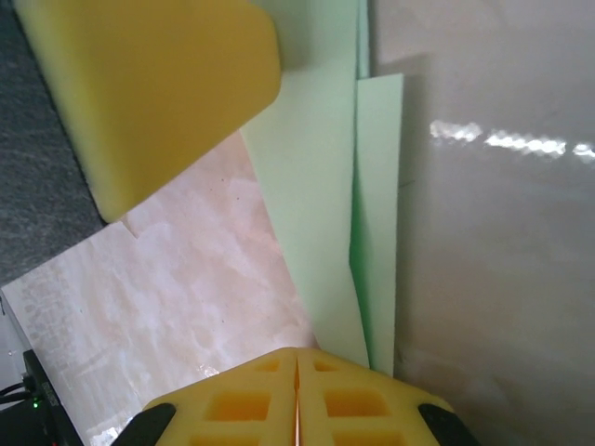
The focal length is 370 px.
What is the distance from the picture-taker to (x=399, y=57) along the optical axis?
0.064 m

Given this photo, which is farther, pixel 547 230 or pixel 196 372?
pixel 196 372

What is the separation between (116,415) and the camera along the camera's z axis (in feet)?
0.776

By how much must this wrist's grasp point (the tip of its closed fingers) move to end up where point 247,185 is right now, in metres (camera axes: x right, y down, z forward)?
(-0.014, -0.047, 0.006)

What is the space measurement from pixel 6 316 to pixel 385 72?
675 millimetres

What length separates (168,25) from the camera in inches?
1.85

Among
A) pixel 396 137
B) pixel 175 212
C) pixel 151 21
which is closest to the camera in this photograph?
pixel 151 21

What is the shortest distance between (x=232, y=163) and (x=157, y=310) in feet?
0.289

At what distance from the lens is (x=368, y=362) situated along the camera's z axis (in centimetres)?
8.1

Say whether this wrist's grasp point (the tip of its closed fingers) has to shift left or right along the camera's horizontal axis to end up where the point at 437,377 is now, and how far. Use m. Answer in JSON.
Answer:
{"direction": "right", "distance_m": 0.027}

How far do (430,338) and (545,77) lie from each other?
1.89 inches

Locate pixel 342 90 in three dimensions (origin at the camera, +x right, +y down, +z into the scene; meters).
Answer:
(0.009, -0.027, 0.071)

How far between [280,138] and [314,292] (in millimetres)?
37

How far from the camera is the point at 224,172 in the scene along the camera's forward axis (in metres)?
0.105

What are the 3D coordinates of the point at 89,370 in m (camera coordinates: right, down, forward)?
(-0.151, 0.104, 0.262)

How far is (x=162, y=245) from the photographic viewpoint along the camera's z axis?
14.2 centimetres

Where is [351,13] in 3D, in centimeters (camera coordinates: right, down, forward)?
(1.0, -3.9, 6.7)

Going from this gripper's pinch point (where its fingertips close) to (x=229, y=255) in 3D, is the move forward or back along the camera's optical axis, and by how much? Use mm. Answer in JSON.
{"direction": "forward", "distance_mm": 18}

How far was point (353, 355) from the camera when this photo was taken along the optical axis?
0.273ft

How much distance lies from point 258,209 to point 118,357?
0.164 metres

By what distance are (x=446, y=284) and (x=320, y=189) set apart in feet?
0.106

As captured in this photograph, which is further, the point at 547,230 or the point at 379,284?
the point at 379,284

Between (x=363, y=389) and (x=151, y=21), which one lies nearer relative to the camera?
(x=151, y=21)

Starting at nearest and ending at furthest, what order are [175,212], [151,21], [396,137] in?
[151,21] → [396,137] → [175,212]

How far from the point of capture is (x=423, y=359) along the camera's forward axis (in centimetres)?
7.3

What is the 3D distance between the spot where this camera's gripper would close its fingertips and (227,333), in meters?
0.037

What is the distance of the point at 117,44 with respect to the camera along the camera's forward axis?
42 mm
